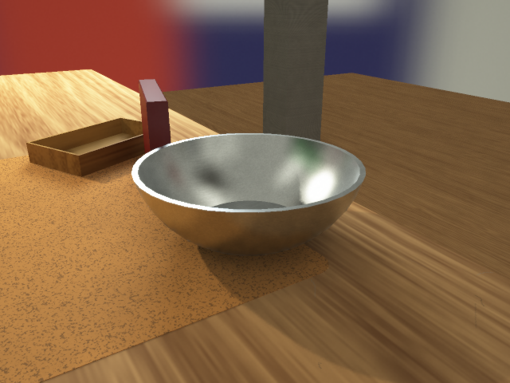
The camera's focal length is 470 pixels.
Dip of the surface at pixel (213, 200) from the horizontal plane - 36 degrees
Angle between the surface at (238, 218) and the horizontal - 73 degrees
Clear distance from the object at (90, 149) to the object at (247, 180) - 9.5 cm
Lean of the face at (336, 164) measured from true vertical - 21 degrees
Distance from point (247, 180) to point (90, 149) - 17.5 cm
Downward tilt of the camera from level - 23 degrees
